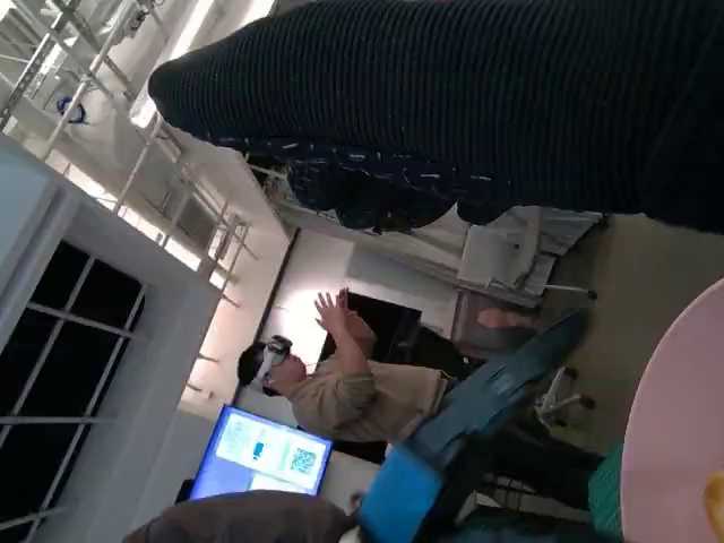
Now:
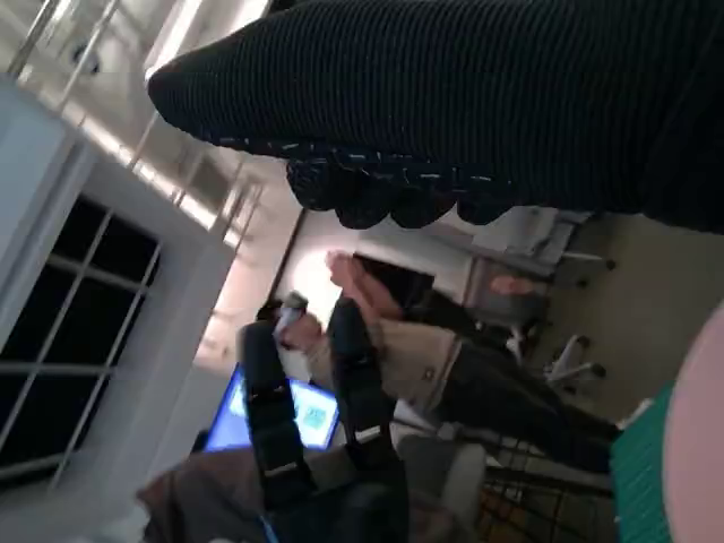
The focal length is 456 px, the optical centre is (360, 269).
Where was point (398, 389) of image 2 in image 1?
[387, 428]
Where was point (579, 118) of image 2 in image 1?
on the gripper
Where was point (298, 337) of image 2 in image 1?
[282, 381]
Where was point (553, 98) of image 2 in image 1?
on the gripper
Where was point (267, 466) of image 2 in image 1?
moved
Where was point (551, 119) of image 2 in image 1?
on the gripper
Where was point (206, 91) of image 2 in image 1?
on the gripper
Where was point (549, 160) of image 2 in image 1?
on the gripper
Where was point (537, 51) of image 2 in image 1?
on the gripper
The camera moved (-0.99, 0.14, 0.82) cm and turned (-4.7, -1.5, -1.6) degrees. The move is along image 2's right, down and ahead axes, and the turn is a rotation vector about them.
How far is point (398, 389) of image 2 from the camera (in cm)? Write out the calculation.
Match in image 1: (387, 428)
Lens distortion: small
Without the rotation = (387, 428) rotated by (4.7, 1.5, 1.6) degrees = (394, 388)
Parallax in x = 394 - 398 = -4 px, too small to triangulate
Depth ≈ 132.1 cm
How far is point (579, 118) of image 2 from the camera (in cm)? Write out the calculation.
Match in image 1: it moves with the camera, so can't triangulate
Depth ≈ 6.3 cm
